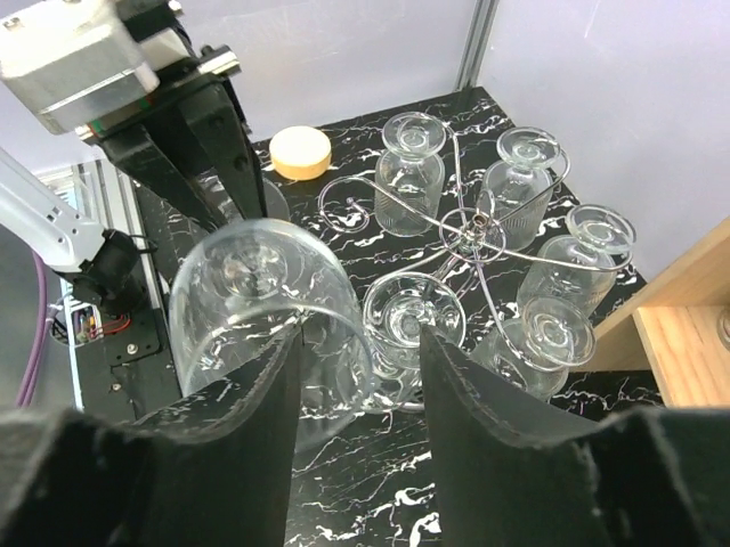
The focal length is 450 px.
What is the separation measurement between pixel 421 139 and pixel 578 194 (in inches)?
21.77

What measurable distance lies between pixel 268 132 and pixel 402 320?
0.704 m

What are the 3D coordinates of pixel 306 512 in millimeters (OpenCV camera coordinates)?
(-78, 287, 545)

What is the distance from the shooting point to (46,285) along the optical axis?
2.200 ft

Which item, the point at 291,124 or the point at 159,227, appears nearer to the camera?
the point at 159,227

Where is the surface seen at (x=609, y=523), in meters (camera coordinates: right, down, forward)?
(0.022, 0.023, 0.041)

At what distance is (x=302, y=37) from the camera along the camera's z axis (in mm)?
771

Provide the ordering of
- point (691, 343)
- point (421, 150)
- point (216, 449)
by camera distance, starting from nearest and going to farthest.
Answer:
point (216, 449) < point (421, 150) < point (691, 343)

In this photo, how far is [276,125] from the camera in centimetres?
90.6

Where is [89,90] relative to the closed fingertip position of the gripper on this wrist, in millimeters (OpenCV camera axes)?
(-93, -83, 0)

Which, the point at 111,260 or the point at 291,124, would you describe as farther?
the point at 291,124

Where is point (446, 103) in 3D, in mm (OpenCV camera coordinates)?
(164, -373, 947)

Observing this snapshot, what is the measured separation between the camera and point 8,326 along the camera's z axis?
25.09 inches

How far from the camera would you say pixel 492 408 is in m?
0.080

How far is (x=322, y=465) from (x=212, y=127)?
479 mm

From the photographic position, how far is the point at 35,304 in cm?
65.6

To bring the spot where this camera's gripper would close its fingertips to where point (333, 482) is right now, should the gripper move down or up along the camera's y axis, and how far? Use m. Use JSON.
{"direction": "down", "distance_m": 0.240}

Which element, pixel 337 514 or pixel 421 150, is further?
pixel 337 514

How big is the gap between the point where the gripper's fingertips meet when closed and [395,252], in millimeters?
602

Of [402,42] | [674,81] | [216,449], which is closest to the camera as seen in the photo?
[216,449]

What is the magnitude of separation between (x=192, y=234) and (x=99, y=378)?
10.26 inches

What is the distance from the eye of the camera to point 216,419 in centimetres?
7.4

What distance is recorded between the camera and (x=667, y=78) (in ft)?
1.976

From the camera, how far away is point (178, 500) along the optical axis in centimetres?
5.6

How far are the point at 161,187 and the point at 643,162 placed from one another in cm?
70.9

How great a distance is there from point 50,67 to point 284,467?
0.142 m

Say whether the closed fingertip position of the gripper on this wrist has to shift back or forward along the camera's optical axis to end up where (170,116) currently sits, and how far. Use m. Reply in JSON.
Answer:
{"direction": "forward", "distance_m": 0.058}
